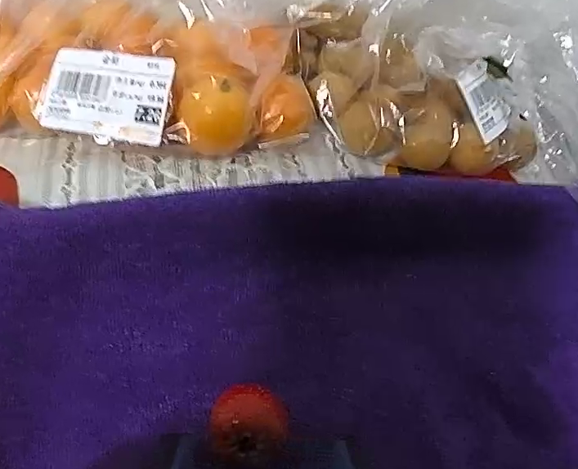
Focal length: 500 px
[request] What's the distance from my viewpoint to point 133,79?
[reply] Approximately 0.197 m.
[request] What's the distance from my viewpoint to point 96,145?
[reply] Approximately 0.211 m.
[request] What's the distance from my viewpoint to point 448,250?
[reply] Approximately 0.191 m.
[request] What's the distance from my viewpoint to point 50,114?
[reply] Approximately 0.195 m.
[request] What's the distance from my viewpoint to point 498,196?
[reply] Approximately 0.188 m.
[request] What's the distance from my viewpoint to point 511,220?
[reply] Approximately 0.193 m.
